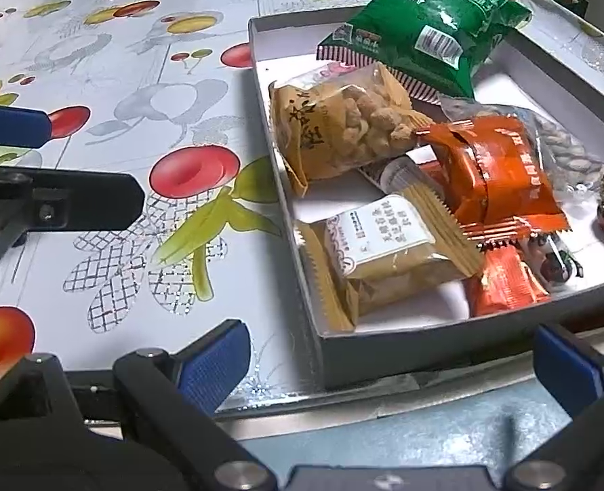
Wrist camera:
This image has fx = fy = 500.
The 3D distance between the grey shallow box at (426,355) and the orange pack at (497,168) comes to 9 cm.
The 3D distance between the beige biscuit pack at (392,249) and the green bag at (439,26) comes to 17 cm.
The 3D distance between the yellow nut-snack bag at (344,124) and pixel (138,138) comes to 16 cm.
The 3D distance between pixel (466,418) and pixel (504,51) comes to 29 cm.
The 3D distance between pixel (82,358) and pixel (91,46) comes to 40 cm.
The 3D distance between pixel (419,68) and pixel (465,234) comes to 14 cm.
